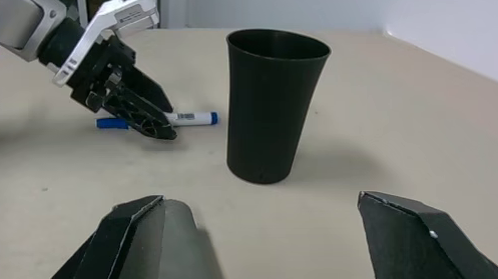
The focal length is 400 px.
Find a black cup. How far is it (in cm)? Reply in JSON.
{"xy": [276, 66], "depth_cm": 27.3}
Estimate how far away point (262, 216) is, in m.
0.305
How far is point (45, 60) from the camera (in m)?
0.345
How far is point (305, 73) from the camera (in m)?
0.279
